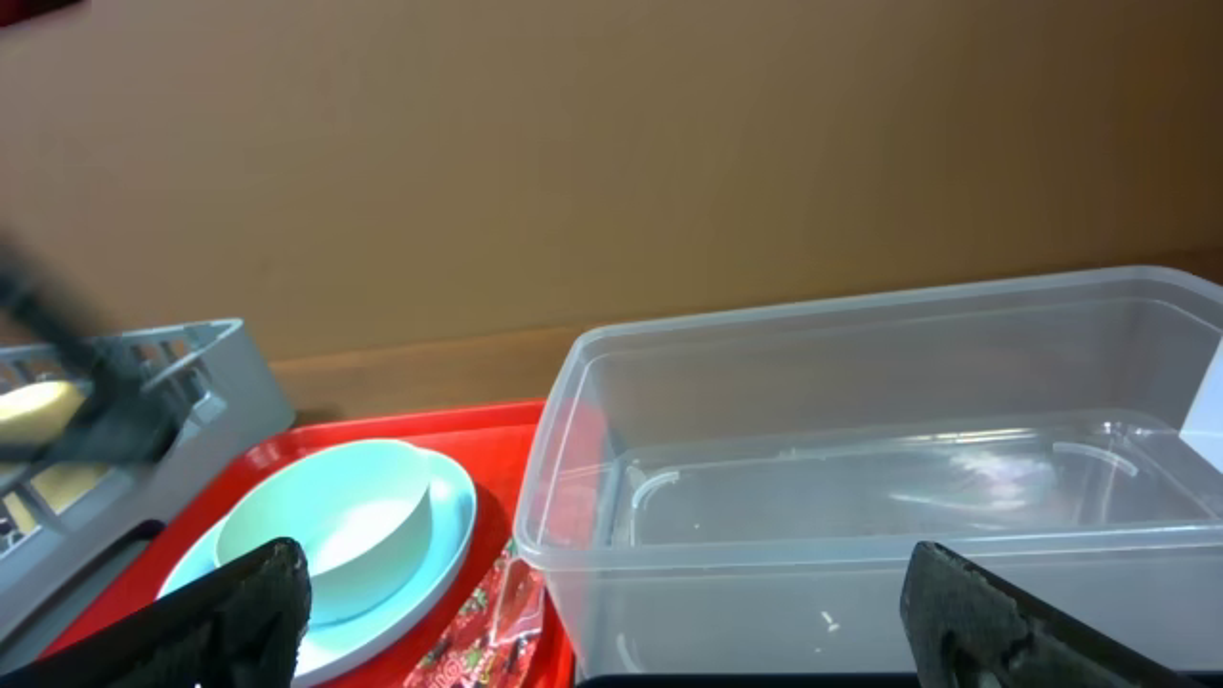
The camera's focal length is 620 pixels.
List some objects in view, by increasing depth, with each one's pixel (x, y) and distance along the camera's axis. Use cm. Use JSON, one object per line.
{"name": "red patterned packet", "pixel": [492, 641], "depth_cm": 29.2}
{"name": "light blue plate", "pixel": [325, 652], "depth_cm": 29.6}
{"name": "clear plastic container", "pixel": [751, 490], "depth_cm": 36.3}
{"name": "mint green bowl", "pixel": [360, 513], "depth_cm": 40.1}
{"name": "red tray", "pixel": [492, 444], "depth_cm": 45.6}

